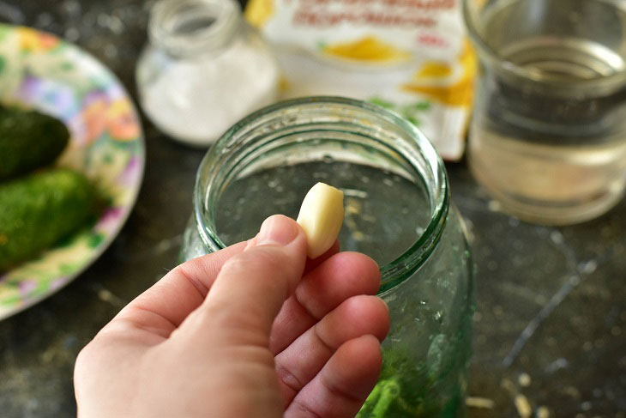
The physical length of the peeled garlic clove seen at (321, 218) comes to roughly 0.025 m.
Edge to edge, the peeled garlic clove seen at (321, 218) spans 0.015 m.
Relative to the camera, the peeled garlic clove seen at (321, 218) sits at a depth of 0.380 m.
